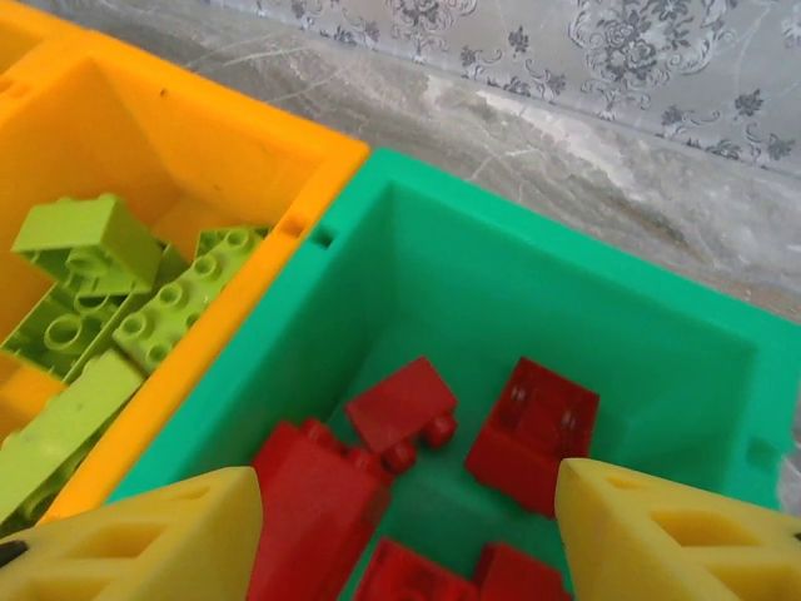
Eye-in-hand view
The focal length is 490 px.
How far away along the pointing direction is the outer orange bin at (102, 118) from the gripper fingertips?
12.3 centimetres

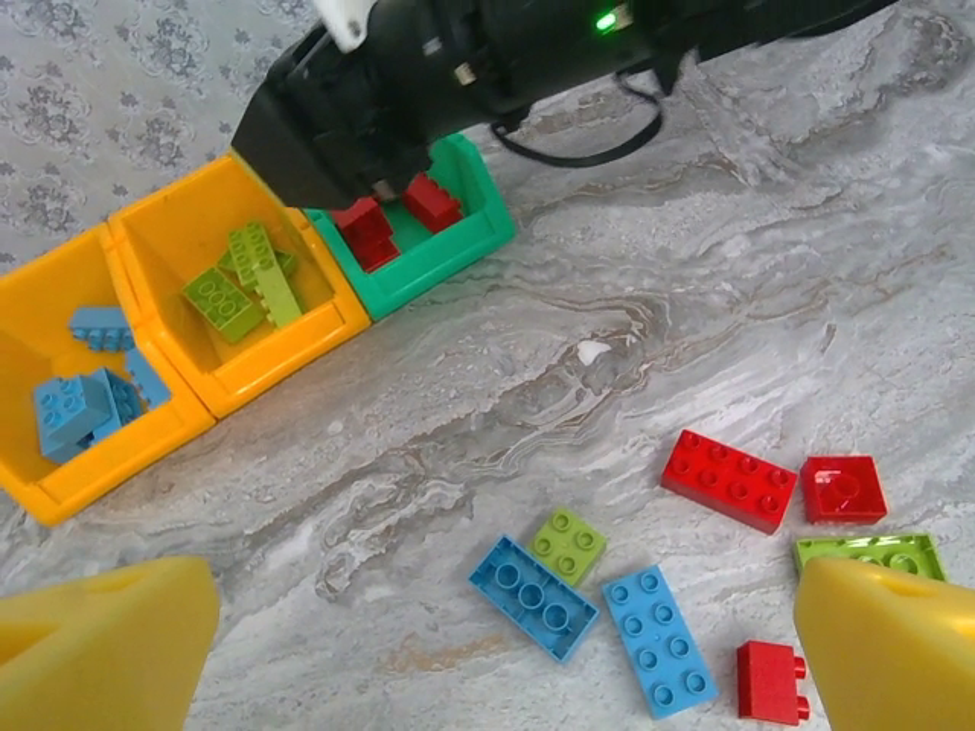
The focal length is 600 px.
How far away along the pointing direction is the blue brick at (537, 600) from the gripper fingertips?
15.8 centimetres

